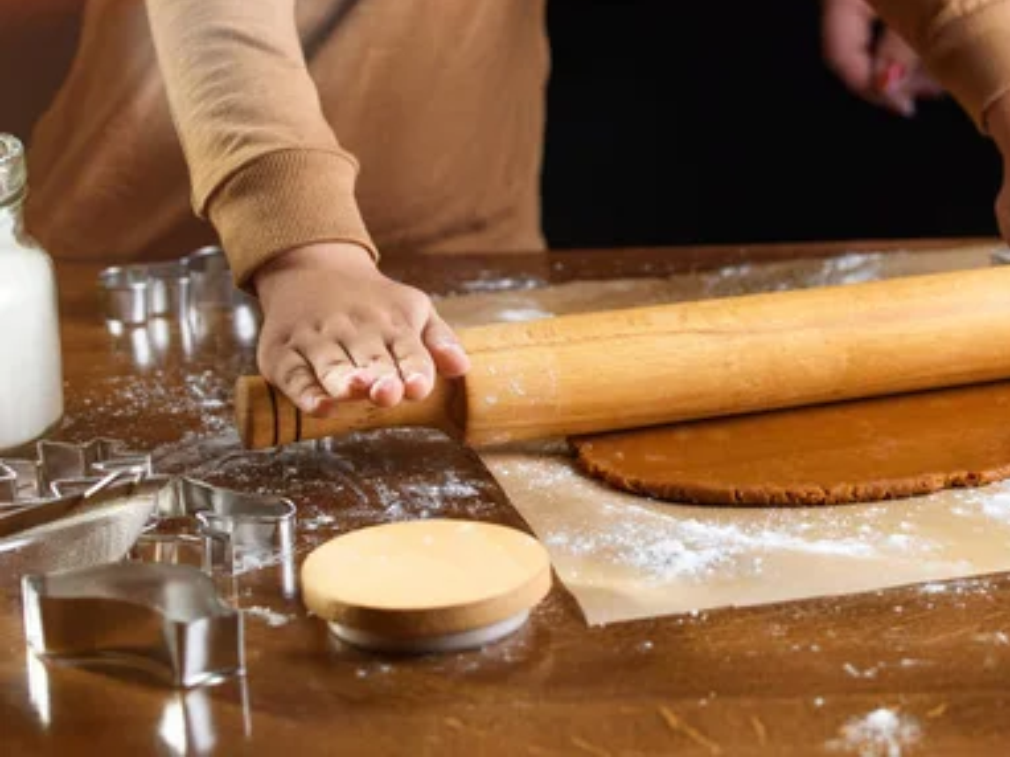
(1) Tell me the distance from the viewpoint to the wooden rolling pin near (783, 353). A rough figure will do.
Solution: It's about 108 centimeters away.
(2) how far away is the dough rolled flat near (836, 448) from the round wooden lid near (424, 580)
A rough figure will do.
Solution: I'd say 21 centimeters.
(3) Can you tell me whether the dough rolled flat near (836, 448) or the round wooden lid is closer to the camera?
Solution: the round wooden lid
